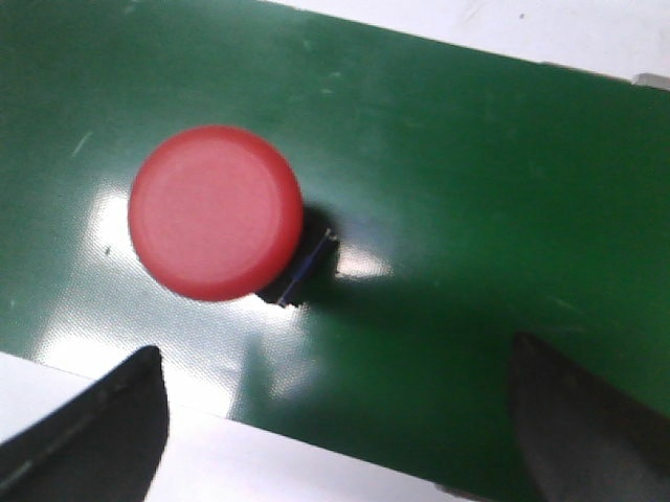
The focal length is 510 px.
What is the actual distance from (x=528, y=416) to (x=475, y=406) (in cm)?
7.2

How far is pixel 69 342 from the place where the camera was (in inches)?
7.26

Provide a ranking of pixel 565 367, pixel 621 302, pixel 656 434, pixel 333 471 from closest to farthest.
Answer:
pixel 656 434 → pixel 565 367 → pixel 621 302 → pixel 333 471

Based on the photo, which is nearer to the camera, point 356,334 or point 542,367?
point 542,367

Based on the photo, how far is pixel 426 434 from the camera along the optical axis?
174 millimetres

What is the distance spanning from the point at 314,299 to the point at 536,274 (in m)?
0.077

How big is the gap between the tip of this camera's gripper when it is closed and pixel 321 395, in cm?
6.5

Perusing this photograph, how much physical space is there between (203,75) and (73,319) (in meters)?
0.100

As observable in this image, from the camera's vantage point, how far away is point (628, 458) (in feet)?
0.236

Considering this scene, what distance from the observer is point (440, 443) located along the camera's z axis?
17.3 centimetres

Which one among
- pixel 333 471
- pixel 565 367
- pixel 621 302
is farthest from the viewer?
pixel 333 471

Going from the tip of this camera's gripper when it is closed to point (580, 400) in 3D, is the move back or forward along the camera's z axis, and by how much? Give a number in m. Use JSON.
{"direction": "back", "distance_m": 0.031}

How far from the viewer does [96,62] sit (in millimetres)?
194

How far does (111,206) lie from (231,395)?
81mm

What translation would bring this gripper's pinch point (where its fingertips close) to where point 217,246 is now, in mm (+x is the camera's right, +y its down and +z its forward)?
(-26, -30, -14)

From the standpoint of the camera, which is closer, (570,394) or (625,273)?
(570,394)

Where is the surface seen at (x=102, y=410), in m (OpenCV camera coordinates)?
(-0.038, 0.028, 0.086)

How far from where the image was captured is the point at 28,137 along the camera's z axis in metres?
0.193

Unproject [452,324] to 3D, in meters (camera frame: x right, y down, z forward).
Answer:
(0.042, 0.030, 0.178)

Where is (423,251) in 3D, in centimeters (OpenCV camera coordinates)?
(3.2, 0.4, 18.1)

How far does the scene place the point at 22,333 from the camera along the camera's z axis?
0.185m

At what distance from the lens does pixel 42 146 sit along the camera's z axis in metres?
0.192

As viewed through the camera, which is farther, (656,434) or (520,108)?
(520,108)

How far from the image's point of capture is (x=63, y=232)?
0.189 meters

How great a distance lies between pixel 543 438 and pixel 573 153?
4.55 inches

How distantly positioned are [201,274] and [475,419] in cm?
11.6

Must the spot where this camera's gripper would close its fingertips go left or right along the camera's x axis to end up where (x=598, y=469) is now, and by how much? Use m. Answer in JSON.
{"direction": "right", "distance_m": 0.038}
